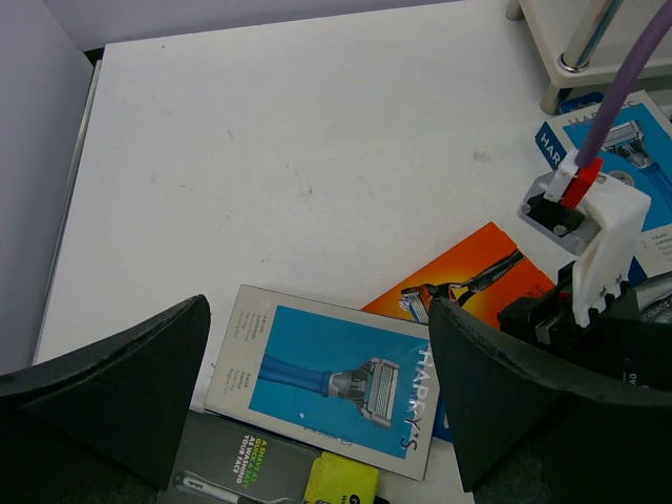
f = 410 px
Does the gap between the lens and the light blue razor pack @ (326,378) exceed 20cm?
Yes

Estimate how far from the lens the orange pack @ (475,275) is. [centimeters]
Approximately 38.2cm

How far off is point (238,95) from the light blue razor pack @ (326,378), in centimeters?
Approximately 38.1cm

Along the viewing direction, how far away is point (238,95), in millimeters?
Approximately 530mm

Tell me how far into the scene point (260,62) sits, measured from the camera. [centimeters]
Approximately 54.8cm

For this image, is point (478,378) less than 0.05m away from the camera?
No

